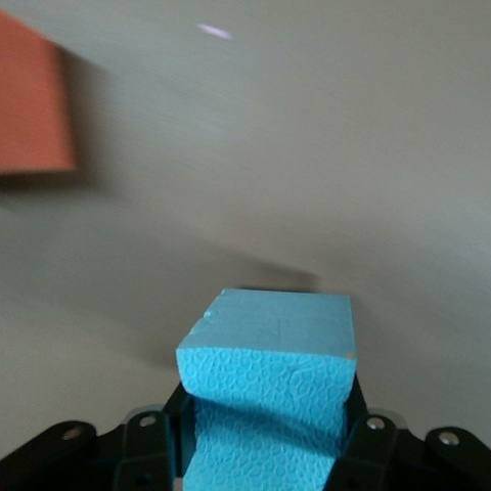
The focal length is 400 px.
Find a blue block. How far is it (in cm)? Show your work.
Location: (267, 362)
Edges: (187, 390), (350, 390)
Span in pixels = 350 − 187 = 163 px
Actual span ≈ 5.5 cm
Distance from the camera = focal length × actual span ÷ span in pixels = 400 × 5.5 ÷ 163 = 13.5 cm
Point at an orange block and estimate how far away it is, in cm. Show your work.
Location: (17, 125)
Edges: (20, 24), (20, 172)
Span in pixels = 172 − 24 = 148 px
Actual span ≈ 6.1 cm
Distance from the camera = focal length × actual span ÷ span in pixels = 400 × 6.1 ÷ 148 = 16.5 cm
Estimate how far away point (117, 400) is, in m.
0.217
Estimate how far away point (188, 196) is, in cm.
19.7
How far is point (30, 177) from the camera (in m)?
0.194
